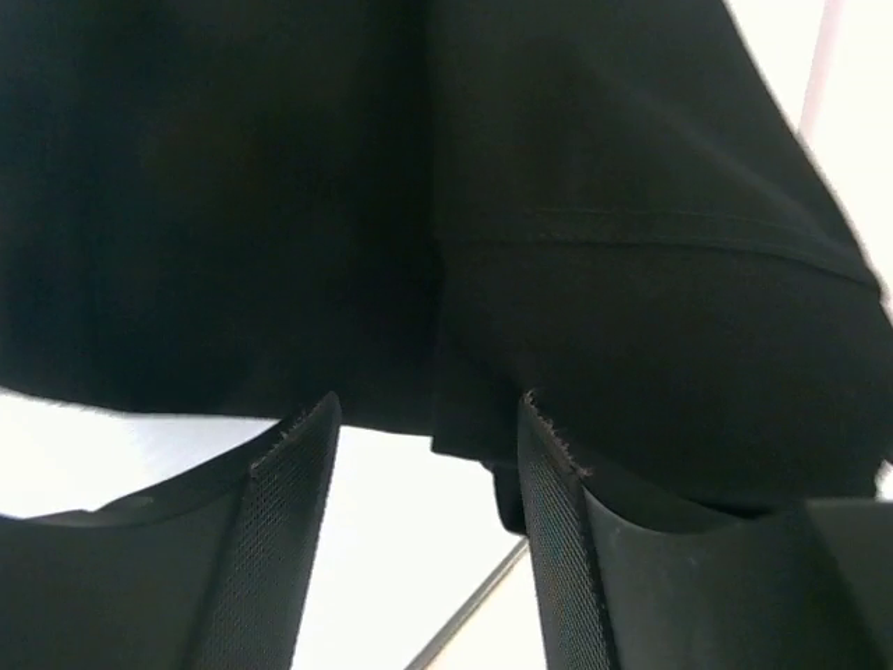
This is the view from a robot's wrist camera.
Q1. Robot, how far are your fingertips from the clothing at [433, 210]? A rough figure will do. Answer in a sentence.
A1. The clothing at [433, 210] sits 56 millimetres from the gripper's fingertips.

